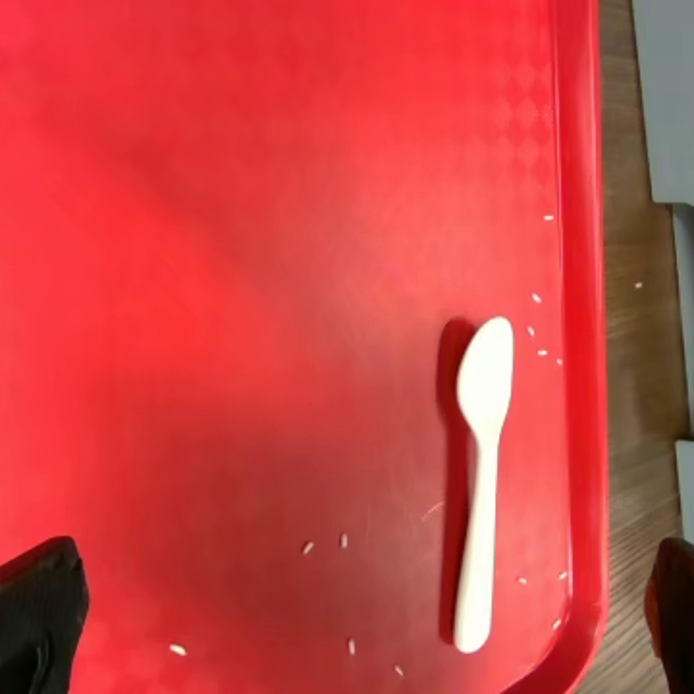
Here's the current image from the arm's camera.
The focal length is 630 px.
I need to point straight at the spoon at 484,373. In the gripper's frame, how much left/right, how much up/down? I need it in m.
0.050 m right, then 0.059 m down
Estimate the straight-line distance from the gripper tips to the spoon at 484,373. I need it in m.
about 0.190 m
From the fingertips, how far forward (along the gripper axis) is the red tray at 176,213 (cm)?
about 13.2 cm
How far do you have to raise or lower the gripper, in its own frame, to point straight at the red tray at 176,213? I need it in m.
0.022 m up
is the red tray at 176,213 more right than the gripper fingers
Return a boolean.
false
